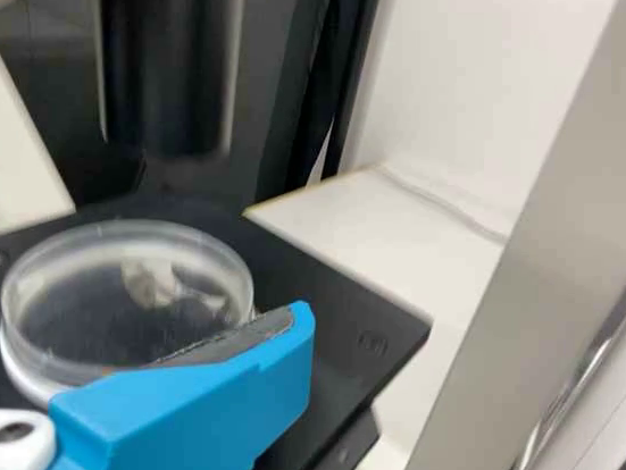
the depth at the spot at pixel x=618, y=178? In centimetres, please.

~9.4 cm

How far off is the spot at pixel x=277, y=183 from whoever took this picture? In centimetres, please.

~97.4 cm

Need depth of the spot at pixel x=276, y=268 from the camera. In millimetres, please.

~267 mm

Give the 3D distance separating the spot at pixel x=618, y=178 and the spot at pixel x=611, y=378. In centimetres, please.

~8.8 cm

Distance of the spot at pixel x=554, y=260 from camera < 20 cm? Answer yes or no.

yes

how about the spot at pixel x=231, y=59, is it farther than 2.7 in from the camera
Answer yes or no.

yes

